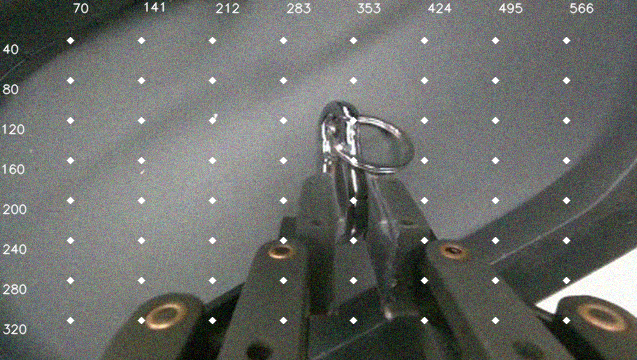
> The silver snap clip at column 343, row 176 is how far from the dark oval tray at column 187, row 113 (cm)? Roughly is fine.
approx. 7 cm
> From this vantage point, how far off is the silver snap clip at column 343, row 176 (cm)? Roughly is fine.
approx. 10 cm
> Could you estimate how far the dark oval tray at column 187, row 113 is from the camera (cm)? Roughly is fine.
approx. 12 cm
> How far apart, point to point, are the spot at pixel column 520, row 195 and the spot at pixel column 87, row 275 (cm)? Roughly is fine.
approx. 17 cm
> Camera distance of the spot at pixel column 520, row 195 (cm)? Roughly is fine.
approx. 13 cm
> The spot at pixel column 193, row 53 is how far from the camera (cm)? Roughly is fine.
approx. 12 cm
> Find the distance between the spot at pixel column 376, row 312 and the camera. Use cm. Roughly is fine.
approx. 12 cm
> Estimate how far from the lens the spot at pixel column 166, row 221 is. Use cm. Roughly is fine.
approx. 12 cm
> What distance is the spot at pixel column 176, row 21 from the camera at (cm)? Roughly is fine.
approx. 12 cm
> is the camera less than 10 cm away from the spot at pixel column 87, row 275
no
